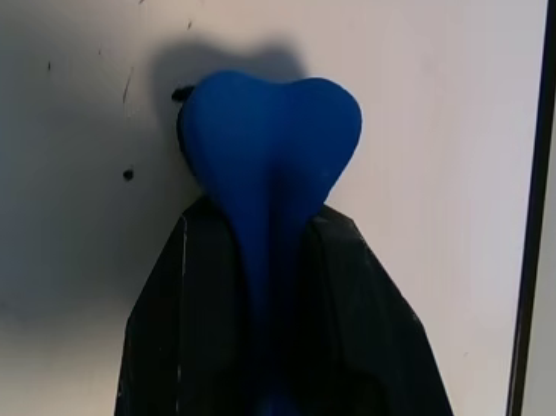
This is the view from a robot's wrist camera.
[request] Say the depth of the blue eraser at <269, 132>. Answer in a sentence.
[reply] The blue eraser at <269, 132> appears at a camera distance of 11.4 cm.
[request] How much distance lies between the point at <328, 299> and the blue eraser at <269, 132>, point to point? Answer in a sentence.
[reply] The 3D distance between the point at <328, 299> and the blue eraser at <269, 132> comes to 3.6 cm.
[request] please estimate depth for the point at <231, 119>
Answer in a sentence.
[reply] The z-distance from the camera to the point at <231, 119> is 11.2 cm.
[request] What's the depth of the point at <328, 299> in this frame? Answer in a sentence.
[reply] Seen from the camera, the point at <328, 299> lies at a depth of 9.3 cm.
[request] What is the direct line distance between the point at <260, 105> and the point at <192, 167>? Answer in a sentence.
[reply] A straight line from the point at <260, 105> to the point at <192, 167> would be 1.8 cm long.
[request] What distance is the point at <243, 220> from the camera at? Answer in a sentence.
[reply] The distance from the camera to the point at <243, 220> is 11.0 cm.
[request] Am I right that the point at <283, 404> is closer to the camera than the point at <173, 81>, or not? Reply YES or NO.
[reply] YES
